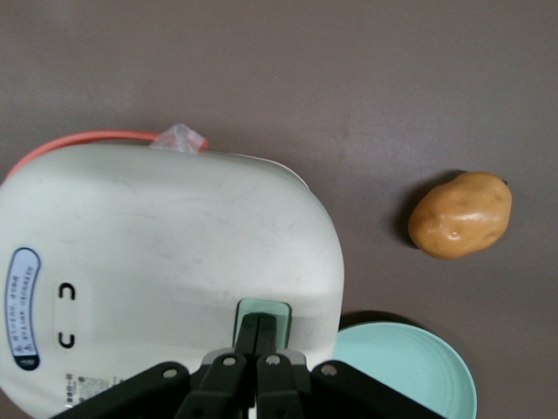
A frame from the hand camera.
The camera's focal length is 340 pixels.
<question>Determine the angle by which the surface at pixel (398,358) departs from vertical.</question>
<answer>About 85 deg</answer>
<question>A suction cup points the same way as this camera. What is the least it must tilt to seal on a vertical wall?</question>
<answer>About 80 deg</answer>
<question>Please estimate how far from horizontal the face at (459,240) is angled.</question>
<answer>About 13 deg</answer>
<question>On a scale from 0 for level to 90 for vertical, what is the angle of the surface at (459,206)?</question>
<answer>About 27 deg</answer>
